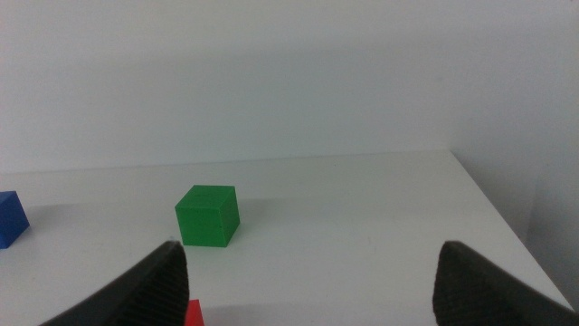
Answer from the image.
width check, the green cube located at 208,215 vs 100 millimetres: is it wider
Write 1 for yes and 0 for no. 0
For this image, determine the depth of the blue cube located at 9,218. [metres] It's 0.49 metres away.
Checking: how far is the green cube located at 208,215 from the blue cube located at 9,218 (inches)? Around 10 inches.
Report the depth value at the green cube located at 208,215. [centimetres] 44 centimetres.
